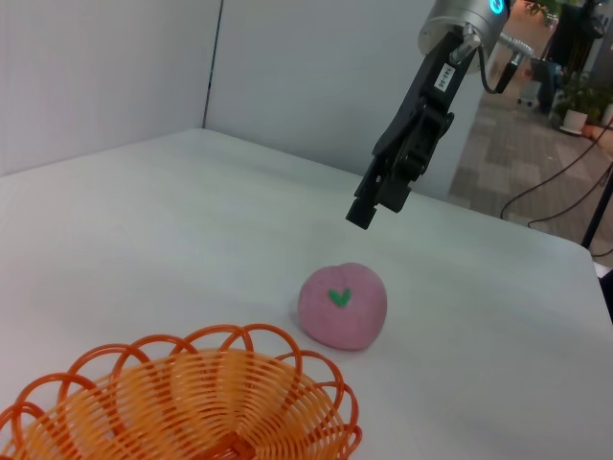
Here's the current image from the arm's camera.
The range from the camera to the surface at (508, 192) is 260.9cm.
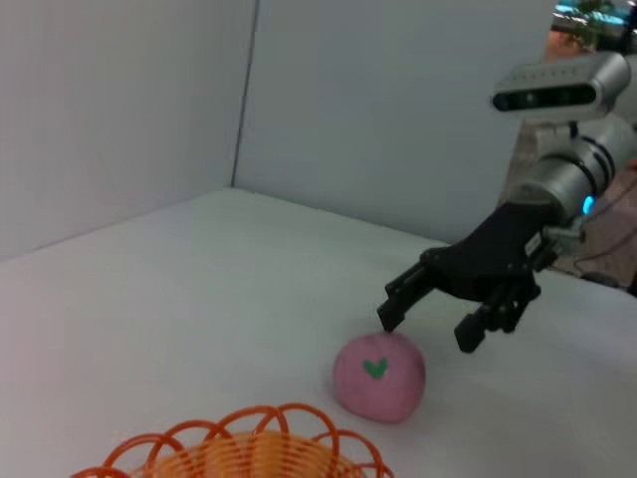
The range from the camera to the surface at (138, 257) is 59.0cm.
